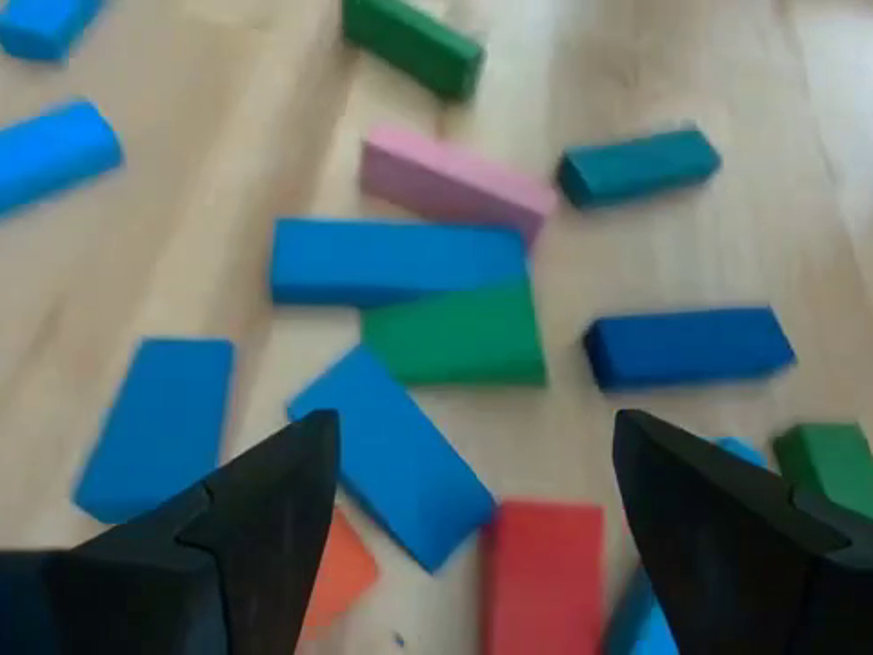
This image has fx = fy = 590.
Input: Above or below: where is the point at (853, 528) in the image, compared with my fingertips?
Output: below
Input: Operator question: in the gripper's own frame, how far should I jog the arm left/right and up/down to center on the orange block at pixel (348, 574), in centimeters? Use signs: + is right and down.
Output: -3.0, 6.0
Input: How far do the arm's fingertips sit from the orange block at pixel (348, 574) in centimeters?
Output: 7.2
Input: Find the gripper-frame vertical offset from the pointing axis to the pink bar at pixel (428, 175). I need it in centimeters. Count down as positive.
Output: -3.2
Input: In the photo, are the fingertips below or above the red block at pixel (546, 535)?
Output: above
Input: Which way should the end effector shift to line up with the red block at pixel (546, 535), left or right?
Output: right
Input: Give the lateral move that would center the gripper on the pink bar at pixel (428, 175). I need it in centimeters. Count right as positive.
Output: -0.9
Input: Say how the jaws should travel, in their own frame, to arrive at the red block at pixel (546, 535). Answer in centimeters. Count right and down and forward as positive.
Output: 2.2, 4.9, 2.9
